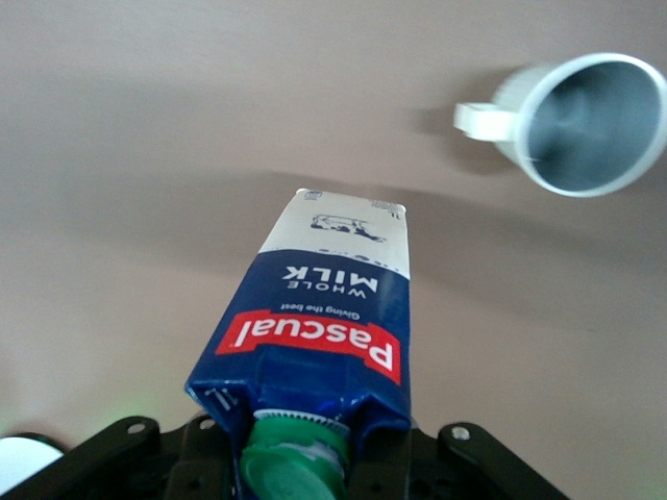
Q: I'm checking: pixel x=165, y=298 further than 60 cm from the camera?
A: no
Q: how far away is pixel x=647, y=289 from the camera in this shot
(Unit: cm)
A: about 37.1 cm
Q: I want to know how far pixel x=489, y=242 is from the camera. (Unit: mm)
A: about 371 mm
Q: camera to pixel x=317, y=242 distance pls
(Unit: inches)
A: about 6.3 in
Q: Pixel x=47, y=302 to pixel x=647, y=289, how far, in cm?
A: about 63.2 cm
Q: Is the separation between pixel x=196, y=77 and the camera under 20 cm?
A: no
